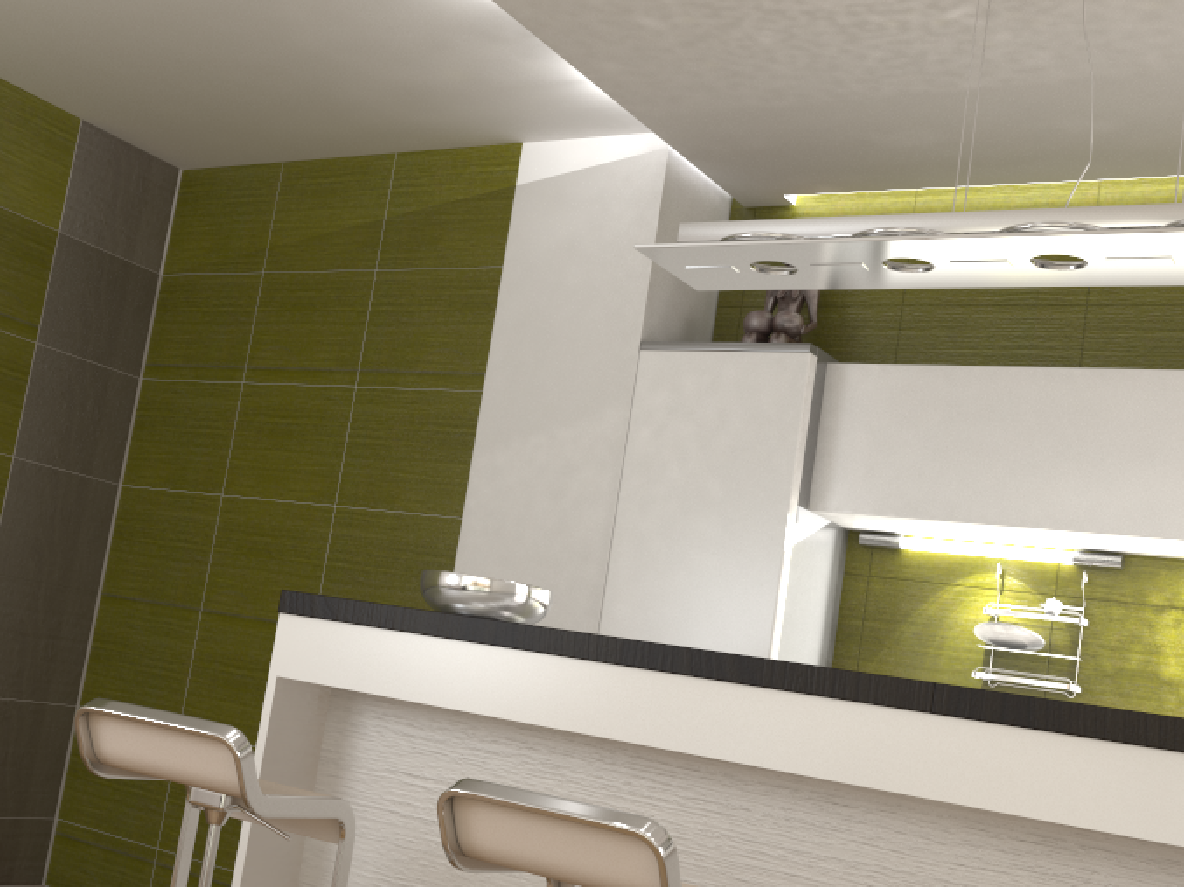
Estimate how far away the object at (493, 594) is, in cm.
361.5
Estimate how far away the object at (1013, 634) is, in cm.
423.9
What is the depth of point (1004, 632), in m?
4.215
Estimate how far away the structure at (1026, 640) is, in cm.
423.9
